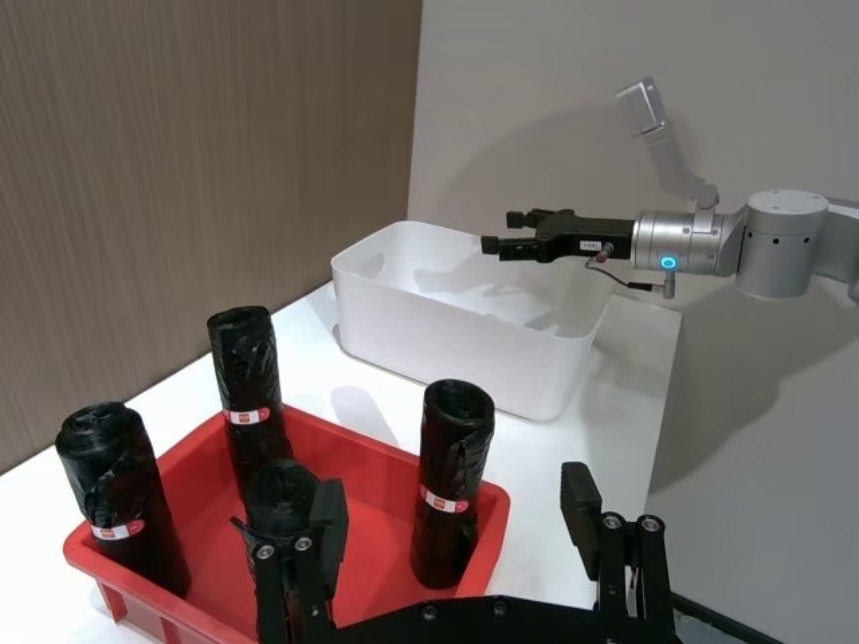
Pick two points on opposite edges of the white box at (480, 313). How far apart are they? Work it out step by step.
Actual size ≈ 29.2 cm
Edges: (332, 262), (587, 351)
Size in the image = √((587 − 332)² + (351 − 262)²) = 270 px
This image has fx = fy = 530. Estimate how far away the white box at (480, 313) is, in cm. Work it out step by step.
Distance = focal length × actual size ÷ size in the image = 530 × 29.2 ÷ 270 = 57.3 cm
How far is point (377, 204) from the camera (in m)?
0.867
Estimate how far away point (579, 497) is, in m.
0.164
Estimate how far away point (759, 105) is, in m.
0.676
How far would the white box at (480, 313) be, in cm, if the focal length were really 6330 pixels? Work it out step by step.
Distance = focal length × actual size ÷ size in the image = 6330 × 29.2 ÷ 270 = 684.6 cm
